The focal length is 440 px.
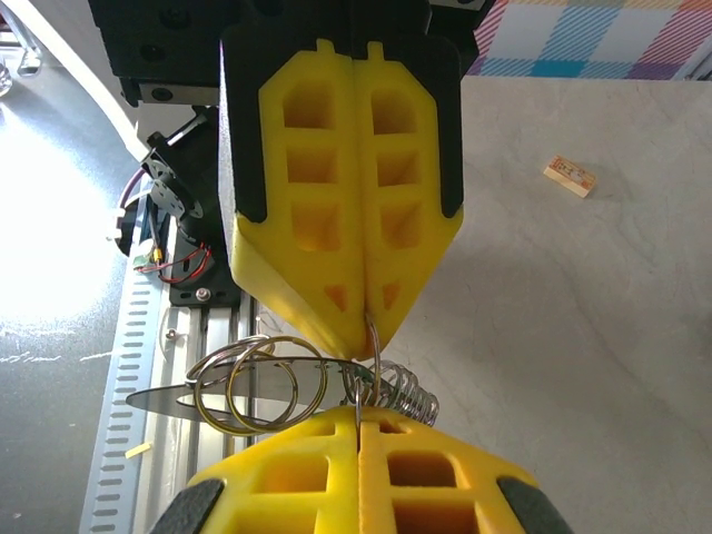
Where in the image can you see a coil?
(414, 395)

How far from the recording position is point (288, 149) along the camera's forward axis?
0.087 meters

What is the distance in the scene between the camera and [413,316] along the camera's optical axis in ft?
1.512

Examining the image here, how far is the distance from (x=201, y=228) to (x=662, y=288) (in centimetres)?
51.5

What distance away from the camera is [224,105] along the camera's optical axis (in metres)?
0.087

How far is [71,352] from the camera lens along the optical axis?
0.413 meters

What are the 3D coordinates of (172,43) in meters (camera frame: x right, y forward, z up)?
(-0.042, 0.101, 0.053)

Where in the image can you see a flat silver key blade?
[161,398]

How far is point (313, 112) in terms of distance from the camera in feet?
0.301

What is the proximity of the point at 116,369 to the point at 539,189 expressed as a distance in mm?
522

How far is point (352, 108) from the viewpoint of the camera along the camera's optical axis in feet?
0.300

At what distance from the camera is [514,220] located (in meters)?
0.530

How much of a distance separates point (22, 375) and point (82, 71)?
0.907 feet

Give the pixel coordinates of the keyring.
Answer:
(375, 355)

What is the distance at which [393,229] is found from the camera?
100 mm

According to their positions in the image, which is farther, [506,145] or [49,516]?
[506,145]

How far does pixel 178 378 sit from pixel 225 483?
0.382m

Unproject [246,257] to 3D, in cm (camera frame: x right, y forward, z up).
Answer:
(-2.1, 8.8, 0.2)

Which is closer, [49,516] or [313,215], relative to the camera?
[313,215]

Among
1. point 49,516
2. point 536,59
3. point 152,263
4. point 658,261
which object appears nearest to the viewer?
point 49,516
